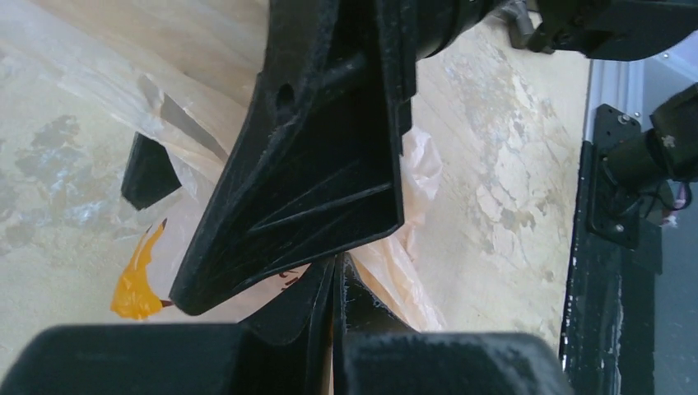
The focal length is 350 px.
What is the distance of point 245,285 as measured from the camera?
0.118m

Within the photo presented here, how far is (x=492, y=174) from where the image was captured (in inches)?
16.23

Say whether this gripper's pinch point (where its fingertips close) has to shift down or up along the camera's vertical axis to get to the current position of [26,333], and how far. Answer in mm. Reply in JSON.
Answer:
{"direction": "down", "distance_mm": 71}

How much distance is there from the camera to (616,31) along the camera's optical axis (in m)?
0.147

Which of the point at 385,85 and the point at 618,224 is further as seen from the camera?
the point at 618,224

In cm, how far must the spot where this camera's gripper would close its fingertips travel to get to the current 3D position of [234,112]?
7.5

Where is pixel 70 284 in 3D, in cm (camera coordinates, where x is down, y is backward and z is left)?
(6.4, -26.5, 21.6)

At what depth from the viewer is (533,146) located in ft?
1.457

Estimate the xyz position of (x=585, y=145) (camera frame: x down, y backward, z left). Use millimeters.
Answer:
(-74, -467, -308)

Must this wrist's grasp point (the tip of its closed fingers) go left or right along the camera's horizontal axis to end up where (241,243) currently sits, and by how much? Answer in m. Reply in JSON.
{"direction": "left", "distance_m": 0.027}

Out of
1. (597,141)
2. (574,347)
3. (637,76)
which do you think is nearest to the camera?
(574,347)

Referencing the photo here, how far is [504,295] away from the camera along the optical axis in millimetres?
367

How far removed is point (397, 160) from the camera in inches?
4.18

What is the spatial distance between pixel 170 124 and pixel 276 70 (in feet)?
0.248

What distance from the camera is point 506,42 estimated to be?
1.611 ft

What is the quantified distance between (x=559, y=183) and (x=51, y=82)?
54.3cm

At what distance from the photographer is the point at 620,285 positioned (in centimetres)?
40.5

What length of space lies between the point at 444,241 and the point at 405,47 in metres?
0.305

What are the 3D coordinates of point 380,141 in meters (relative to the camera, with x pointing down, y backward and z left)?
(-0.017, -0.102, -0.008)

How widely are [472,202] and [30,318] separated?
400mm

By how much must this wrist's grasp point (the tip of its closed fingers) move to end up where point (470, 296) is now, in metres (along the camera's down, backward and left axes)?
(0.073, -0.208, -0.125)

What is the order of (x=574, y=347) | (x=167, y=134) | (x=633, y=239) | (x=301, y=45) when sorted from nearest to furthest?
(x=301, y=45)
(x=167, y=134)
(x=574, y=347)
(x=633, y=239)

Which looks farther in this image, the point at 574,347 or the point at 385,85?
the point at 574,347

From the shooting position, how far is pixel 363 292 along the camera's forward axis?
0.319 ft

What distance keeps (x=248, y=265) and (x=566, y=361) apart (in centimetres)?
37.9

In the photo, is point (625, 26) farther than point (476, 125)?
No

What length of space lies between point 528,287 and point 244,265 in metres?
0.354
